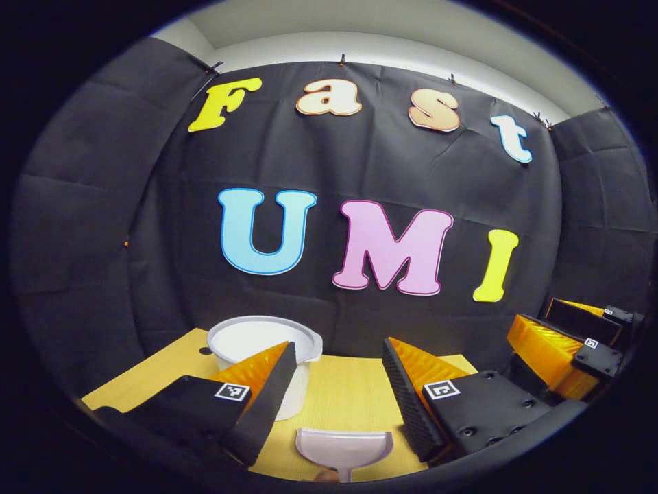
Operator: How far into the scene is the surface at column 312, row 105, counting from the camera? Answer in a sentence.
Robot: It's 41.6 cm away.
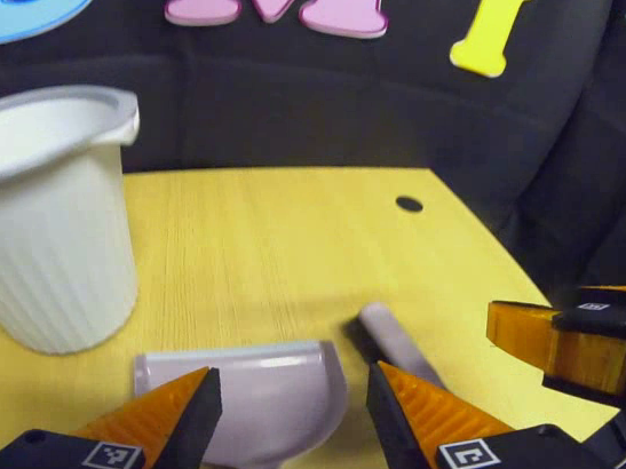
Operator: How far into the scene is the surface at column 454, row 418, counting from the camera? Answer in a sentence.
Robot: It's 9.0 cm away.
